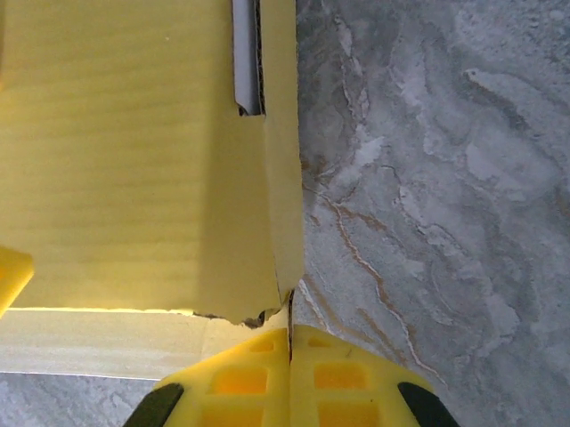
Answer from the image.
<question>distance camera the spot at pixel <98, 108></question>
<answer>7.4 centimeters</answer>
<question>distance camera the spot at pixel <281, 36></question>
<answer>8.5 centimeters</answer>
<question>distance camera the spot at pixel <549, 67></question>
<answer>9.0 centimeters</answer>
<question>distance camera the spot at pixel <232, 159></question>
<answer>7.1 centimeters</answer>
<question>distance camera the spot at pixel <30, 116></question>
<answer>7.7 centimeters</answer>
